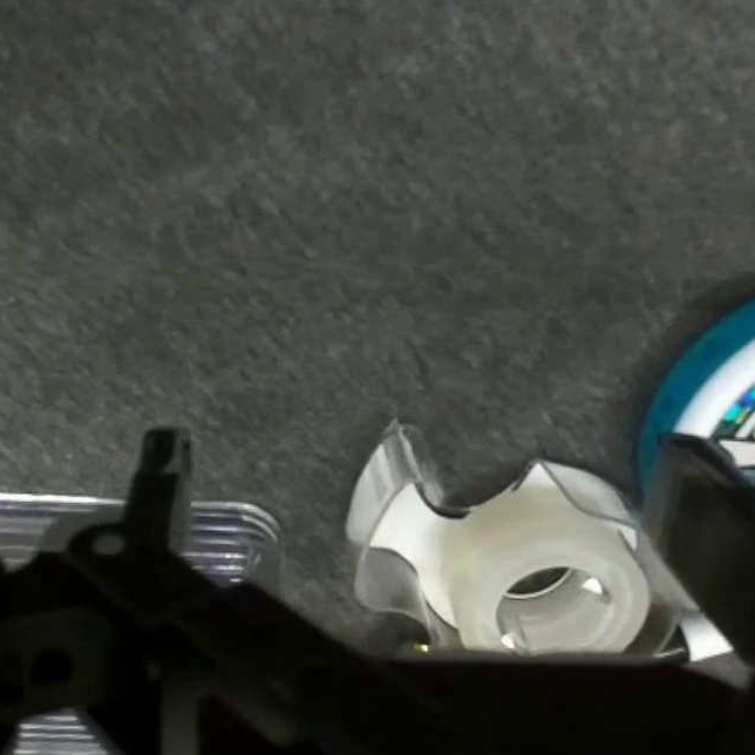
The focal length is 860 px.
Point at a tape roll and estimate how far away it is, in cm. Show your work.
Pixel: (524, 538)
Edge pixels: (443, 572), (640, 569)
Size in the image = √((640 − 443)² + (572 − 569)²) = 197 px
True size ≈ 4.6 cm
Depth = focal length × true size / size in the image = 860 × 4.6 / 197 = 20.1 cm
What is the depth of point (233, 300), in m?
0.18
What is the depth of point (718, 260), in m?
0.18
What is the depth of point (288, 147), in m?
0.17
